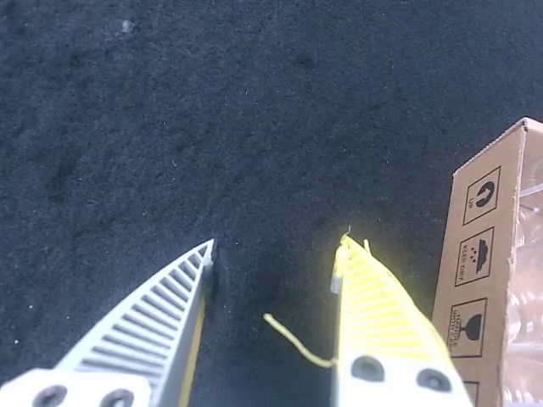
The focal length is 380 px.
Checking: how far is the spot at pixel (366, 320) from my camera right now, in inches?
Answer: The depth is 3.8 in.
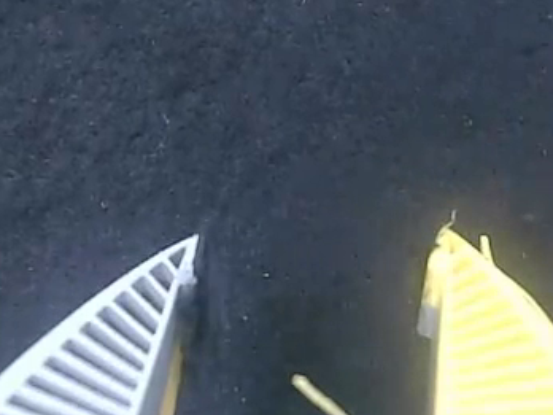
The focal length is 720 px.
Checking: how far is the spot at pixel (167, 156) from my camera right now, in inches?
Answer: The depth is 7.8 in.
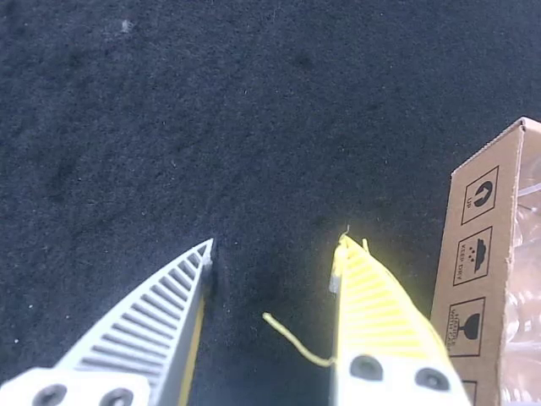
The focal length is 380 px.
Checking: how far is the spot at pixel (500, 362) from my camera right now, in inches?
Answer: The depth is 5.0 in.
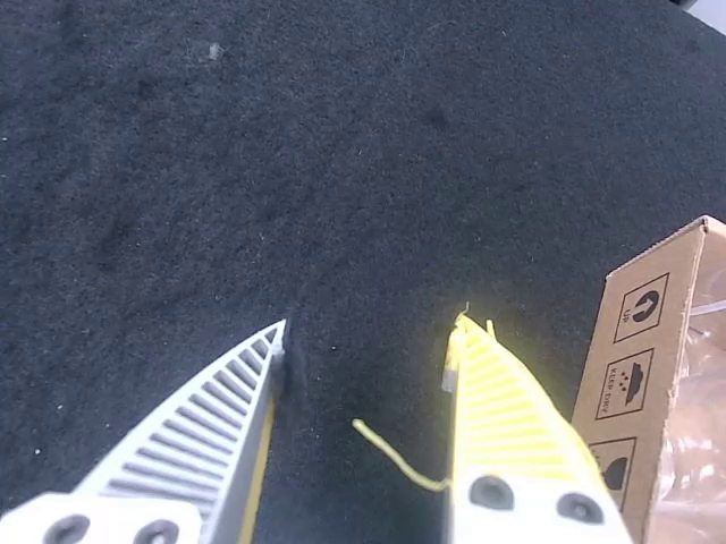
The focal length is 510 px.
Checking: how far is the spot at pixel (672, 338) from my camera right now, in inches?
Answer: The depth is 6.6 in.
